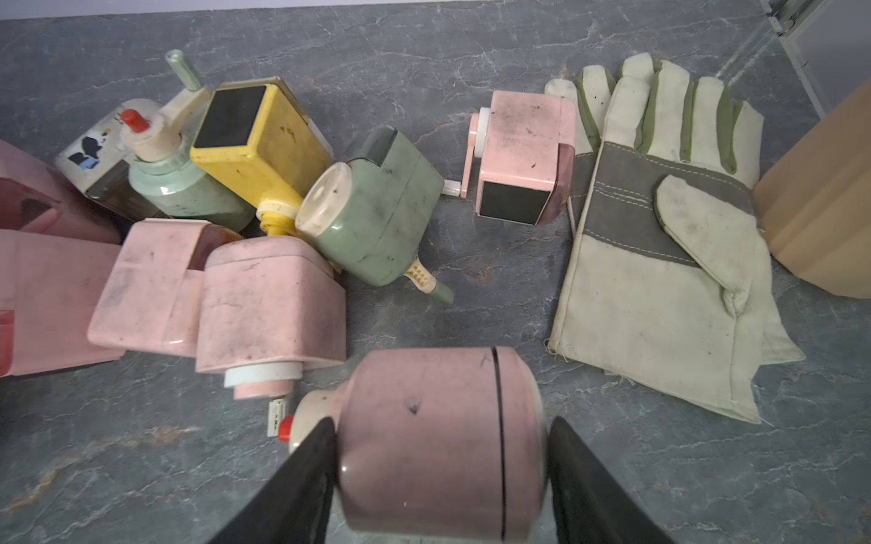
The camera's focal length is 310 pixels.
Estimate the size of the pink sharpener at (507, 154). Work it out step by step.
Physical size: about 8.0 cm
Opposite edges: (466, 149), (572, 164)
Size in the image = sqrt((572 - 466)^2 + (164 - 149)^2) = 107 px
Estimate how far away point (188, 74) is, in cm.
19.2
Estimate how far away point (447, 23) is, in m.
0.328
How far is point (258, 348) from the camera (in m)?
0.144
